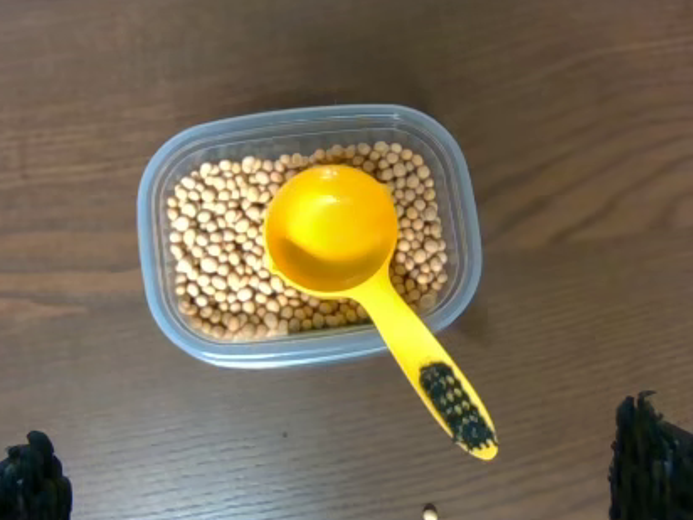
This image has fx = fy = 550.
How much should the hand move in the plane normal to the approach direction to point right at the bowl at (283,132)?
To line the gripper up with the bowl at (283,132) in its own frame, it should move 2.0 cm to the left and 2.6 cm up.

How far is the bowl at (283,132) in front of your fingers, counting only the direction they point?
Measured along the approach axis, the fingertips are short of the bowl at (283,132) by 20.2 cm.

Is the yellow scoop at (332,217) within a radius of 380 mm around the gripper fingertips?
Yep

